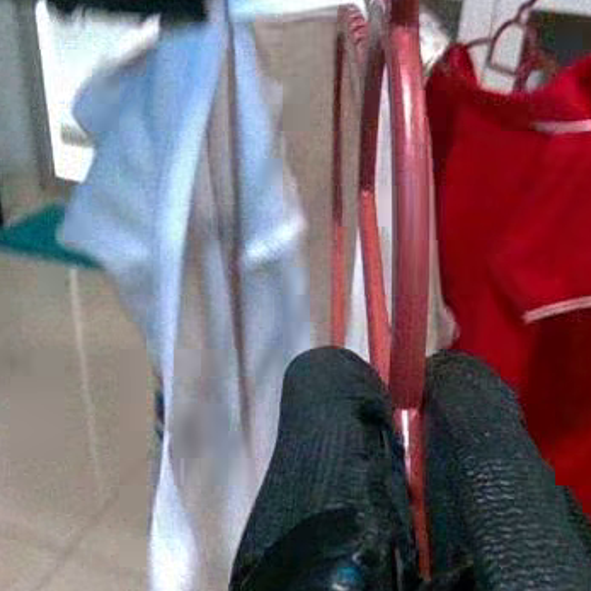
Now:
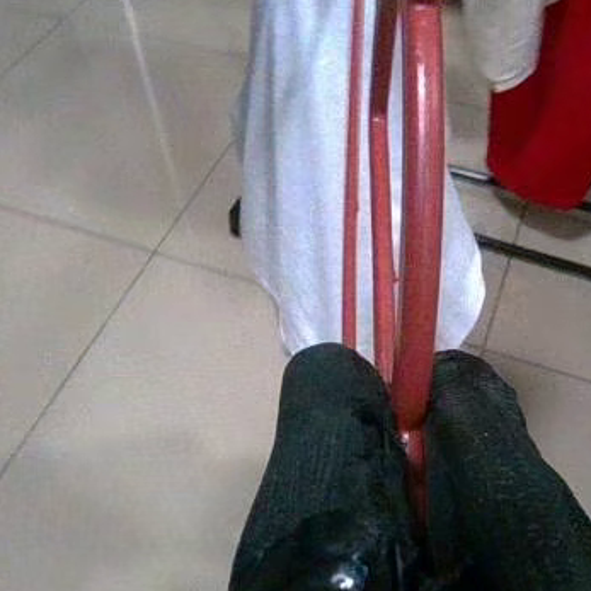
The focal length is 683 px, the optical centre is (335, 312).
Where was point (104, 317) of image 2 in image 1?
out of view
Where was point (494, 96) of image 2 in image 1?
hidden
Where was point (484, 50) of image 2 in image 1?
hidden
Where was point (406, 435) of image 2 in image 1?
on the gripper
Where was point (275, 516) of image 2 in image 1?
on the gripper
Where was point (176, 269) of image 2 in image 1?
[86, 573]
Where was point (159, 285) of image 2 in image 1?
[65, 590]
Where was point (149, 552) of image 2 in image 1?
out of view
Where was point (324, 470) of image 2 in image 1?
on the gripper
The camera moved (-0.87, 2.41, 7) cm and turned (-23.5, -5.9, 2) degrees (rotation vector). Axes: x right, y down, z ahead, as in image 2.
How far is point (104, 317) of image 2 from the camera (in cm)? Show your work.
In image 1: out of view, so can't triangulate
Depth ~ 104.0 cm
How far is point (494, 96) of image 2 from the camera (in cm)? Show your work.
In image 1: hidden, so can't triangulate
Depth ~ 91.8 cm
